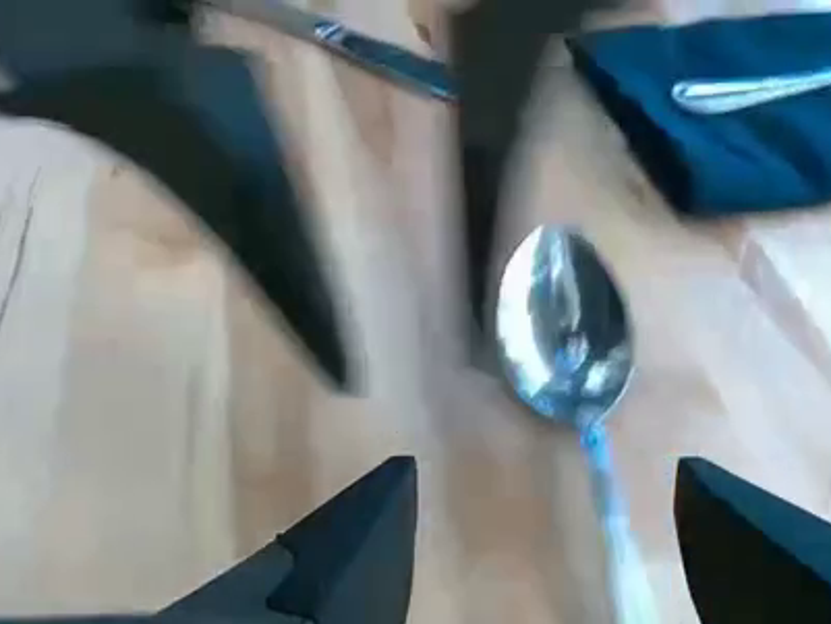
Q1. How far must I translate sideways so my jaws align with the spoon at column 572, row 355 in m?
A1. 0.009 m right

Q2. How far must I push the gripper forward so the fingertips line up with the spoon at column 572, row 355 in m?
A2. 0.073 m

